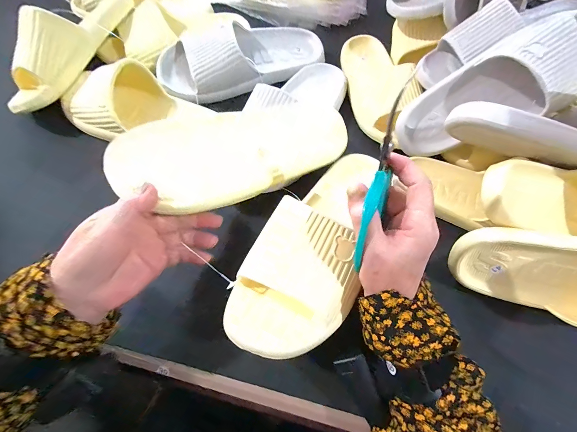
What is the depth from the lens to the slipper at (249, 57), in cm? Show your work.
Edge pixels: (158, 81), (318, 37)
Physical size across the view ≈ 26.6 cm
Apparent size = √((318 - 158)² + (81 - 37)²) = 166 px
Focal length ≈ 270 px
Distance = focal length × physical size / apparent size = 270 × 26.6 / 166 = 43.3 cm
